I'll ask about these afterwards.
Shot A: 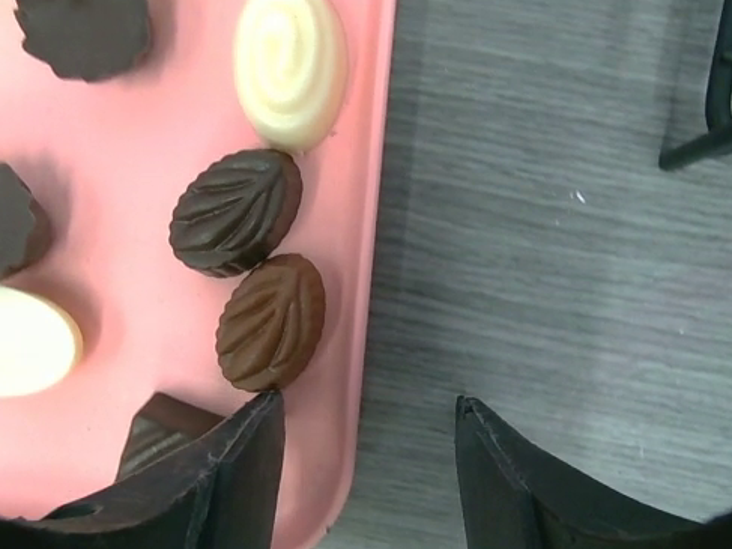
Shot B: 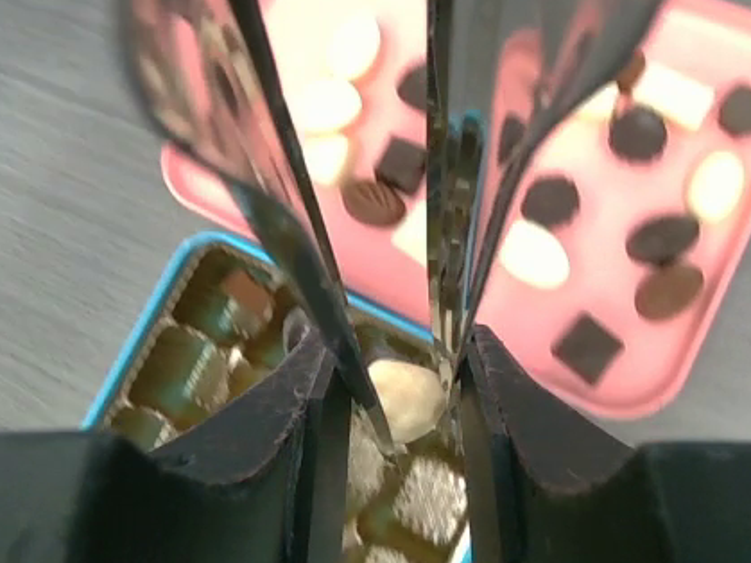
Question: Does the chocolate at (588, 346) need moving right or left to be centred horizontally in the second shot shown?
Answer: left

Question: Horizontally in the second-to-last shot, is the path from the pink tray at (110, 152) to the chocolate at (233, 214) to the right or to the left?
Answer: right

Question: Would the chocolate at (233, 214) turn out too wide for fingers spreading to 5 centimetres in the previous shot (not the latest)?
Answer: No

